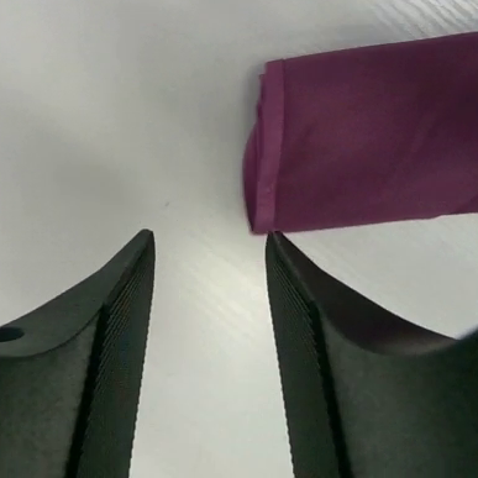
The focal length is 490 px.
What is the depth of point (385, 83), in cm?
21.5
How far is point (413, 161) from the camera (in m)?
0.220
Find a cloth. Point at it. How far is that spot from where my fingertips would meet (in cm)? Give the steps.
Where the fingertips would meet: at (208, 243), depth: about 14.9 cm
Cloth: at (469, 122), depth: about 21.4 cm
Ahead = object depth - fingertip depth = 21.4 - 14.9 = 6.5 cm
Right of the fingertips: about 11.4 cm
Down from the fingertips: about -4.5 cm
Distance = sqrt(ahead^2 + right^2 + down^2) = sqrt(6.5^2 + 11.4^2 + (-4.5)^2) = 13.9 cm
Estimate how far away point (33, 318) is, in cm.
8.4
